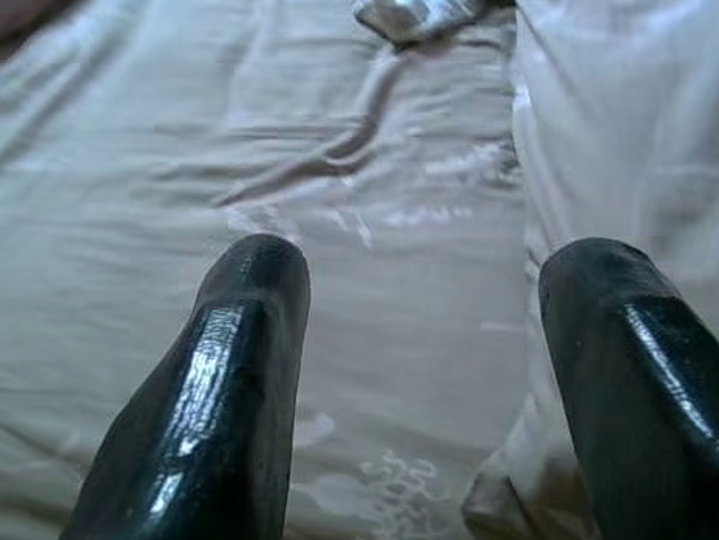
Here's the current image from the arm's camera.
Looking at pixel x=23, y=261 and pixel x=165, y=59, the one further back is pixel x=165, y=59.
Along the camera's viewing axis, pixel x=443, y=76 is 592 mm out.
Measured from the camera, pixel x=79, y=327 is 453 mm away.
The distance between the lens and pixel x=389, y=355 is 404 mm.
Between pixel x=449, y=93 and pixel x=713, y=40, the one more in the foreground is pixel x=713, y=40.
